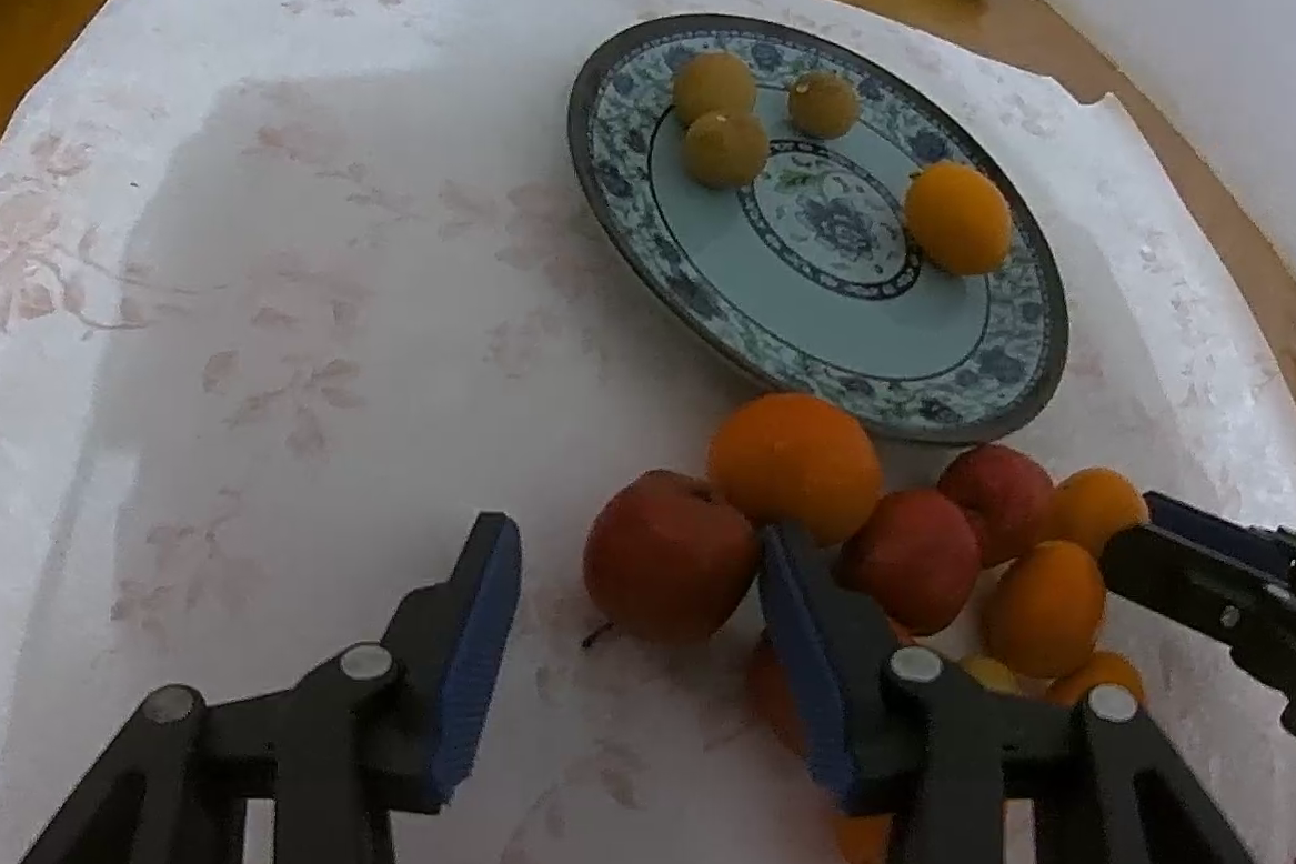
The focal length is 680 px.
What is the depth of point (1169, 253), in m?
0.29
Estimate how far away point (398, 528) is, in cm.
12.5
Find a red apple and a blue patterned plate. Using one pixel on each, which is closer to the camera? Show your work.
Red apple: pixel (671, 555), depth ~ 10.9 cm
Blue patterned plate: pixel (1030, 311), depth ~ 20.1 cm
Compare the depths: 10.9 < 20.1
Closer: red apple
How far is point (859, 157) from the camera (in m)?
0.23
